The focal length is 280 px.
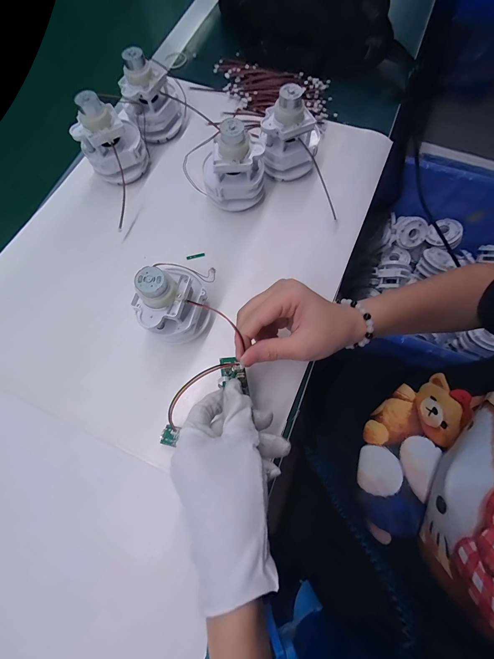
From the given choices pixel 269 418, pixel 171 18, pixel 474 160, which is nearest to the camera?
pixel 269 418

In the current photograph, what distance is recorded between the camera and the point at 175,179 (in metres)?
0.346

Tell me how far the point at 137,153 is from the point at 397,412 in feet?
1.464

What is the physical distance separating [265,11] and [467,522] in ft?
2.168

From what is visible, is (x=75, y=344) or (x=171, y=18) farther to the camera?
(x=171, y=18)

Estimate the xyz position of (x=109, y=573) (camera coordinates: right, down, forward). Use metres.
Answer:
(-0.242, 0.429, 0.490)

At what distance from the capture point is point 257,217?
34.4 cm

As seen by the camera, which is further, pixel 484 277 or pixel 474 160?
pixel 474 160

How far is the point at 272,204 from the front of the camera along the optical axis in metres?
0.347

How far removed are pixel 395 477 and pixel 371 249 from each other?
0.517 metres

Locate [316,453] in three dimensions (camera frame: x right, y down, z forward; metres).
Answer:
(0.089, 0.160, 0.358)

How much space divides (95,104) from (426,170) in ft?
2.044

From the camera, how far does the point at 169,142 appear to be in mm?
381

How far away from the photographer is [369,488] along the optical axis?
1.068 ft

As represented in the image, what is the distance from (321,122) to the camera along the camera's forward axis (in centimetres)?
37.7

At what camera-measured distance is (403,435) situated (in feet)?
1.090

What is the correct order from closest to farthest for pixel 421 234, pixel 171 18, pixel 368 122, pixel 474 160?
pixel 368 122 → pixel 421 234 → pixel 171 18 → pixel 474 160

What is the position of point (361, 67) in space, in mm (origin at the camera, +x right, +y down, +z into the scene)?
(162, -371, 395)

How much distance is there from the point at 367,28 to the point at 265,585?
1.988 feet

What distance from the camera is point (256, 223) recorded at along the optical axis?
34.4cm

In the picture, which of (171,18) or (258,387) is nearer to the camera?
(258,387)

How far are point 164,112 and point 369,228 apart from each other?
0.484 metres

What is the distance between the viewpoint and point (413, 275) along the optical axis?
66.3 centimetres
